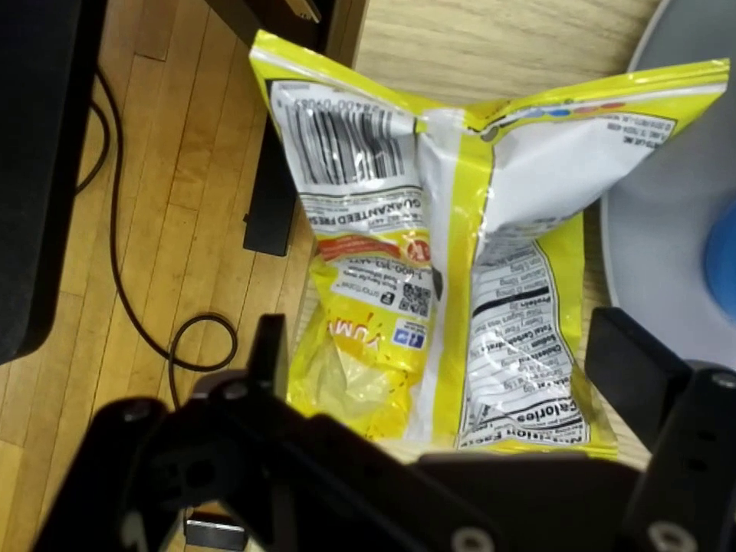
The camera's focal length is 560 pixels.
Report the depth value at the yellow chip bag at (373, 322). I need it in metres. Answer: 0.182 metres.
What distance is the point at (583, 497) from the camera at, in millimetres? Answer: 90 millimetres.
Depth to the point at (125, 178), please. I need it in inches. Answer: 37.4 inches.
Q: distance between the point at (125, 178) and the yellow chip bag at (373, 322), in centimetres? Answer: 89.5 centimetres.
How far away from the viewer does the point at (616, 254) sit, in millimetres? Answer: 217 millimetres.
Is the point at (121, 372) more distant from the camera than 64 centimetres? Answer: Yes.
